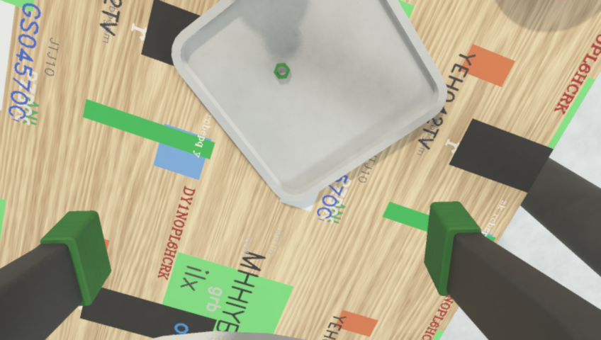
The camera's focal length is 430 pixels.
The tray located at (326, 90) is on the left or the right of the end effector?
Right, as far as I can tell.
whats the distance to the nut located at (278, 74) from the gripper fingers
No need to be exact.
0.27 m in a straight line.
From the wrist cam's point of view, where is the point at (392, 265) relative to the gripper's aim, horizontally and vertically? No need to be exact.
Just 0.11 m to the right and 0.20 m down.
